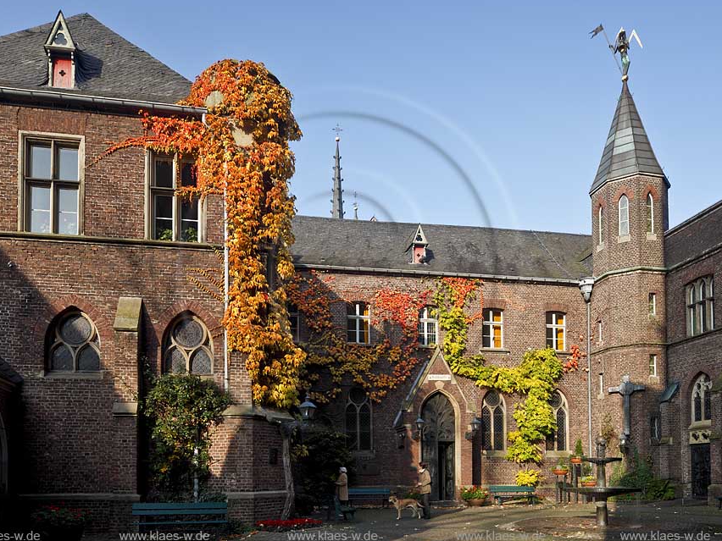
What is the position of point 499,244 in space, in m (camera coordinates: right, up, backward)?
(5.68, 1.08, -38.11)

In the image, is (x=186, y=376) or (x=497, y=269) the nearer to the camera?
(x=186, y=376)

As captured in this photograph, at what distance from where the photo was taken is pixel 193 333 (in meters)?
21.3

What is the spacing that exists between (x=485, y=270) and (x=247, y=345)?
55.0 feet

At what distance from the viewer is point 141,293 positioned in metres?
20.7

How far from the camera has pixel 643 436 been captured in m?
31.6

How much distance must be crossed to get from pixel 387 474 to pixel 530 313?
8.45m

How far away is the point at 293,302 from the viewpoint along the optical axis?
33605 mm

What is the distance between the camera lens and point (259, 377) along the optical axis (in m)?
21.8

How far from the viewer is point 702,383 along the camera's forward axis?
3029cm

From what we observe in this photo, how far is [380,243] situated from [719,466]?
14.9 metres

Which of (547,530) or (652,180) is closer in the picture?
(547,530)

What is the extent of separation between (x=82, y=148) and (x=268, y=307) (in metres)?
5.67

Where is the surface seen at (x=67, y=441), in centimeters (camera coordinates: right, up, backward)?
(-625, -365, -1953)

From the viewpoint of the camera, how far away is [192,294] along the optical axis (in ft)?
69.4

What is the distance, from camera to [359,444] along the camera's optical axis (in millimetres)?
33466

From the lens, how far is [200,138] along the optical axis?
21739 millimetres

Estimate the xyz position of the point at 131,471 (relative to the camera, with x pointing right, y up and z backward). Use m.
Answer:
(-4.87, -4.28, -19.51)

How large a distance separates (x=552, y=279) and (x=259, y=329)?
58.5 feet

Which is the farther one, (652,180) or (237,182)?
(652,180)

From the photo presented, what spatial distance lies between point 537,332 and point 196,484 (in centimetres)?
1905
